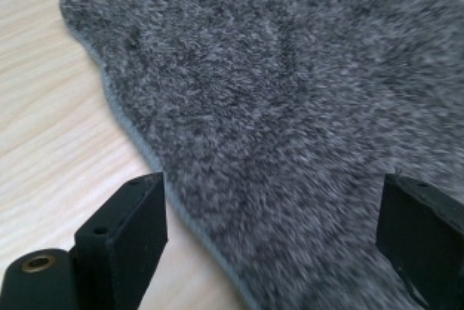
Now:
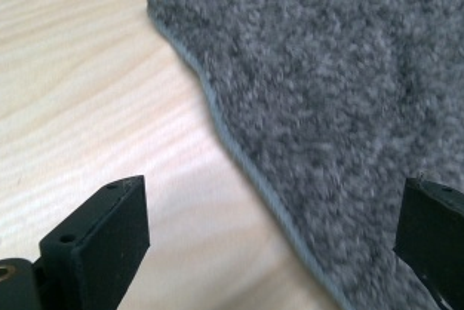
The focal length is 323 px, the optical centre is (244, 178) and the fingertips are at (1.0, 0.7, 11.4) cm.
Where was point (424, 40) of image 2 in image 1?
[302, 24]
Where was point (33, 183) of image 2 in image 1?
out of view
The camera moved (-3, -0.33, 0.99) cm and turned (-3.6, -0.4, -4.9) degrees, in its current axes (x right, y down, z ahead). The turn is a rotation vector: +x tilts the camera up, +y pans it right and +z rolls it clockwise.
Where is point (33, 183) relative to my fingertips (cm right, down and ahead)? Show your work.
In image 1: out of view, so can't triangulate
Depth ≈ 14.8 cm
Right of the camera = (x − centre x) × depth ÷ focal length = (33 − 244) × 14.8 ÷ 323 = -9.7 cm
Down from the camera = (y − centre y) × depth ÷ focal length = (183 − 178) × 14.8 ÷ 323 = 0.2 cm
Offset = (right, down, depth) − fingertips = (-9.7, 0.2, 14.8) − (1.0, 0.7, 11.4) = (-10.7, -0.5, 3.4) cm
Between the fingers? no
